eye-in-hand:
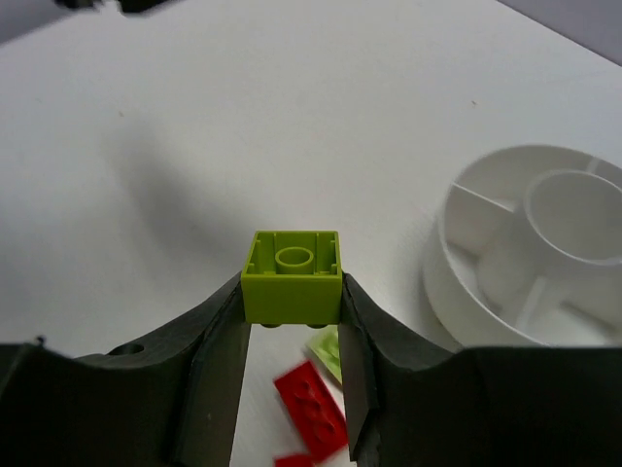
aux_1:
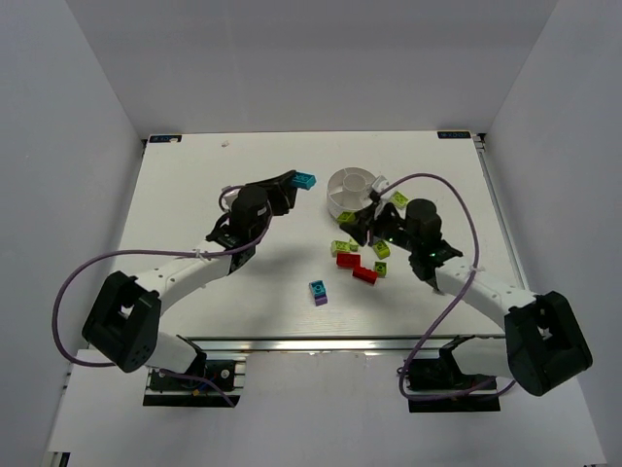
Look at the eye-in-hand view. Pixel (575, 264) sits 20.8 centimetres from the camera.
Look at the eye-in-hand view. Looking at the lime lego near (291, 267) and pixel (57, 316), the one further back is pixel (57, 316).
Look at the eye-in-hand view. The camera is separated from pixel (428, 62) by 45.2 centimetres.
